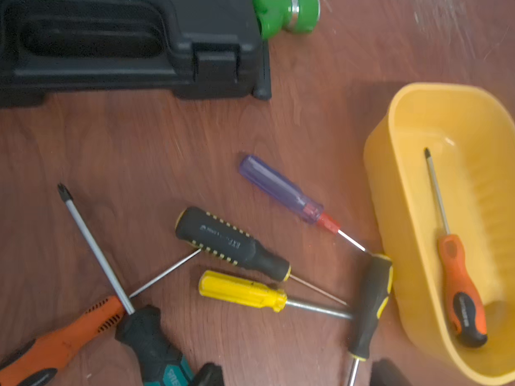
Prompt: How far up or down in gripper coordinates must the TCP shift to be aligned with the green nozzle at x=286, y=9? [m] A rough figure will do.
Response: The up/down move of the end effector in its own frame that lines it up with the green nozzle at x=286, y=9 is 0.13m up.

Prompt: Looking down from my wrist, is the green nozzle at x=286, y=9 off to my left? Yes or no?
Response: yes

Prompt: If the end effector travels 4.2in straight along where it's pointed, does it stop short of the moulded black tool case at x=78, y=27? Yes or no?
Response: yes

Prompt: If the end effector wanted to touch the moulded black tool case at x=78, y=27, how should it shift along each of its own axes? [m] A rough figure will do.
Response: Using the gripper's own axes, the move from the fingertips to the moulded black tool case at x=78, y=27 is 0.16m to the left, 0.11m up and 0.17m forward.

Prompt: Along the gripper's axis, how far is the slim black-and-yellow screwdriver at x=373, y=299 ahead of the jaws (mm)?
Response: About 119mm along the axis.

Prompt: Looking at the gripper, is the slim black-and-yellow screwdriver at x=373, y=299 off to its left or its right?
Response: Looks like right.

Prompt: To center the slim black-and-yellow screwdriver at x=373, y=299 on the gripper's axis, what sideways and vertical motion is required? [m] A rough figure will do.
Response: It's 0.06m to the right and 0.08m down in the gripper's frame.

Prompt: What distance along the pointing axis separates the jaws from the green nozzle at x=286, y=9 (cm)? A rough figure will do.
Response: Looks like 27cm.

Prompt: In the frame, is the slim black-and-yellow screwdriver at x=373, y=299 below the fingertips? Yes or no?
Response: No.

